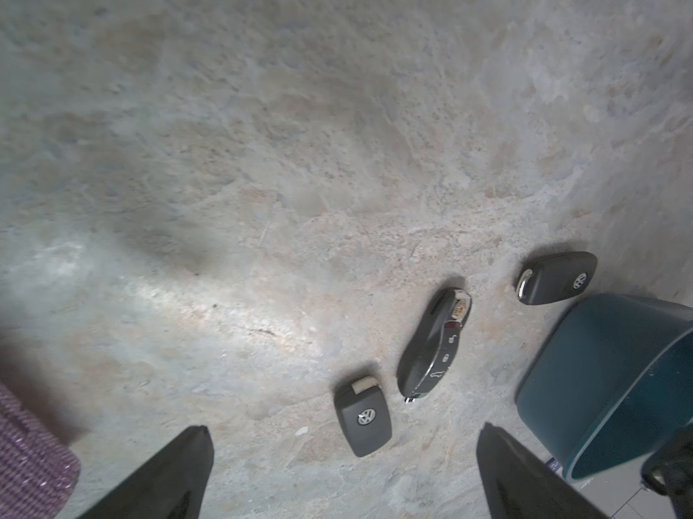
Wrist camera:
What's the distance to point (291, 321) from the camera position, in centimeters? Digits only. 15.4
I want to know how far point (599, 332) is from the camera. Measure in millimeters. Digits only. 226
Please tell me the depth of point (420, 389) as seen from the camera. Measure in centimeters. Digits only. 19.1
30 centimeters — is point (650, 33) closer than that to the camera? Yep.
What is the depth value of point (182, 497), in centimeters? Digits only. 7.7
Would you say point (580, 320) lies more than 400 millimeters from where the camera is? Nope.
